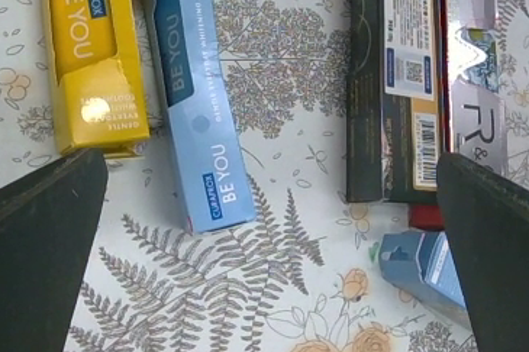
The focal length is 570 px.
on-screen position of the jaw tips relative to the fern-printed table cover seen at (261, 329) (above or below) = above
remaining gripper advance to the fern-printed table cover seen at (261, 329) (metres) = 0.018
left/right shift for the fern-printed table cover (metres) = left: 0.006
